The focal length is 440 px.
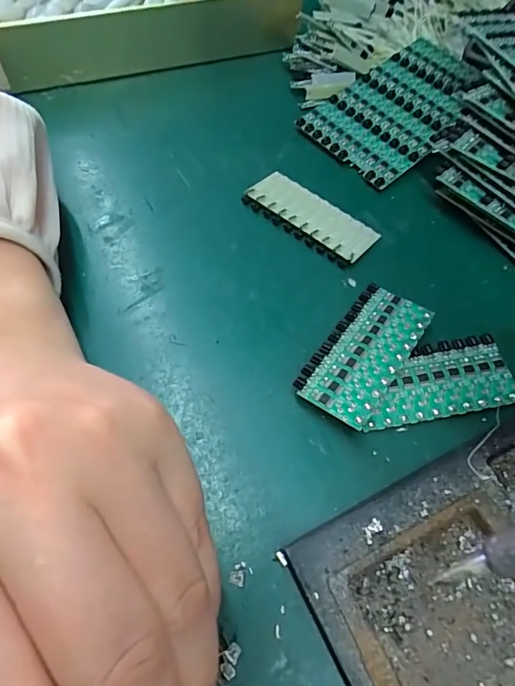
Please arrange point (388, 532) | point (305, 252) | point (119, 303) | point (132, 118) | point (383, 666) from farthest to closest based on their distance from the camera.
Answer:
point (132, 118) → point (305, 252) → point (119, 303) → point (388, 532) → point (383, 666)

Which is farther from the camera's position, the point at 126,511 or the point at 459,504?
the point at 459,504

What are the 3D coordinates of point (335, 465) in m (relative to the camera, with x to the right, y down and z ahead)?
(0.035, 0.054, 0.193)

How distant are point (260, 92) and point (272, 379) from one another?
0.242 m

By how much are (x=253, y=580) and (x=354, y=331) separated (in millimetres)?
120

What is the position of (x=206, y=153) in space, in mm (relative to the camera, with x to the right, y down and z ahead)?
(-34, -127, 291)

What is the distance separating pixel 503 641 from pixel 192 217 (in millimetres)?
248

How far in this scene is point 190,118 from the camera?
309 millimetres

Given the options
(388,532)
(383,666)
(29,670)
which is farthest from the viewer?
(388,532)

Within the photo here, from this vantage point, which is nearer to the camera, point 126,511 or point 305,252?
point 126,511

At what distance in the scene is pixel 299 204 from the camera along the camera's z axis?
10.48 inches

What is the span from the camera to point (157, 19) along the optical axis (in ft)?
0.991

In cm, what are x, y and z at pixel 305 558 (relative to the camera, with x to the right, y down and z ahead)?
(1.8, 8.1, 16.3)

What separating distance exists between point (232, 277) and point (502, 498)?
0.534 feet

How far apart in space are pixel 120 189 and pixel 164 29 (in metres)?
0.133

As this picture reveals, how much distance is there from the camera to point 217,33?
322mm

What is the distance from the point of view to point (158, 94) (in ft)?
1.061

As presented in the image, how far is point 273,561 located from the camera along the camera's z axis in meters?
0.172

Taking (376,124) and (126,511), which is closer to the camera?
(126,511)

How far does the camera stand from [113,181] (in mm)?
272

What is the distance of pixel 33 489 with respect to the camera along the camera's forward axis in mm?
87

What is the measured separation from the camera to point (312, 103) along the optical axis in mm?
314

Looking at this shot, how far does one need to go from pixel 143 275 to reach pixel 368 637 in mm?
191
